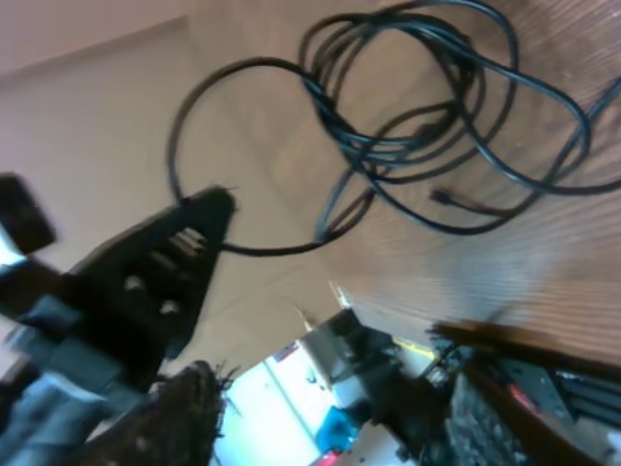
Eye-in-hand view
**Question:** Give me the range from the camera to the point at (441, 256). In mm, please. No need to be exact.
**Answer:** 498

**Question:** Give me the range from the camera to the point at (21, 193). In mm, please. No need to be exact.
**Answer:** 227

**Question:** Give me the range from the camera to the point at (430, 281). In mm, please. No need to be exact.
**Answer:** 562

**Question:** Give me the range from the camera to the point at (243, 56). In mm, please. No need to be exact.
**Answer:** 744

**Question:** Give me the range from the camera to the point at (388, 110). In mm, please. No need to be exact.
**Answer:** 434

